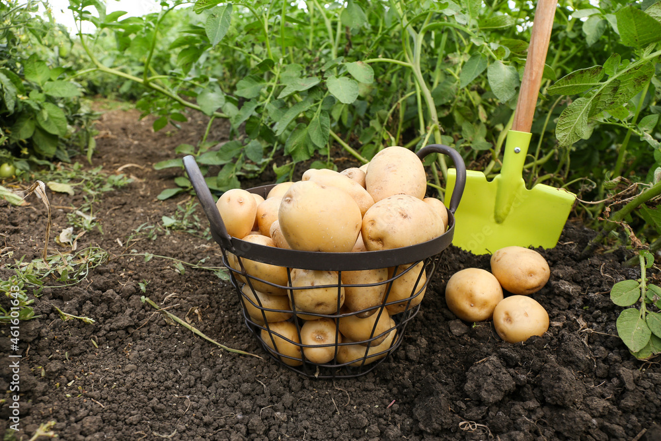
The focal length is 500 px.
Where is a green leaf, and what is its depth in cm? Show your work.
Position in the image: (578, 81)
Edge pixels: (548, 92), (603, 72)
Apparent span = sqrt((603 - 548)^2 + (92 - 72)^2) = 59 px
True span: about 7.4 cm
Distance from the camera = focal length * true span / apparent span = 500 * 7.4 / 59 = 62.7 cm
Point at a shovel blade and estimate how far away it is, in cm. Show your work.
Position in the image: (518, 224)
Edge pixels: (455, 215), (567, 216)
Apparent span = sqrt((567 - 455)^2 + (216 - 215)^2) = 112 px
True span: about 17.6 cm
Distance from the camera = focal length * true span / apparent span = 500 * 17.6 / 112 = 78.6 cm
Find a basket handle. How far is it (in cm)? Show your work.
Position in the image: (208, 204)
Edge pixels: (186, 156), (230, 252)
Apparent span = sqrt((230 - 186)^2 + (252 - 156)^2) = 106 px
True span: about 10.7 cm
Distance from the camera = focal length * true span / apparent span = 500 * 10.7 / 106 = 50.5 cm
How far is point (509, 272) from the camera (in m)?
0.67
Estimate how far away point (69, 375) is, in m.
0.55
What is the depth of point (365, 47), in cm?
96.9
